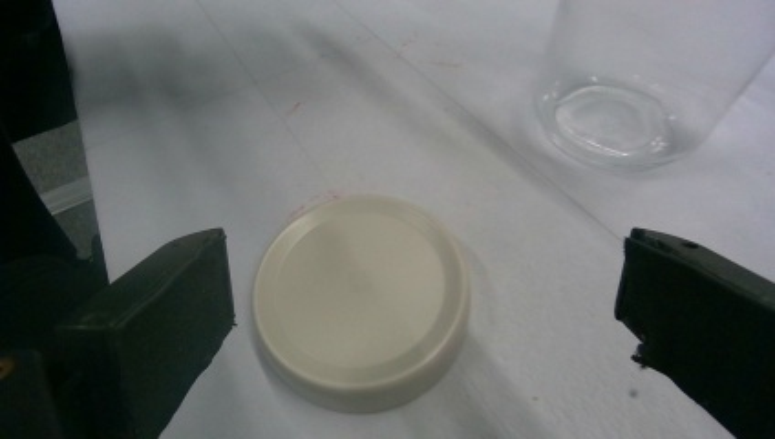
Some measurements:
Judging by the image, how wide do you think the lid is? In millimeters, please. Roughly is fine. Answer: 77 mm
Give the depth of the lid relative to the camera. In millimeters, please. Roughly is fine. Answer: 144 mm
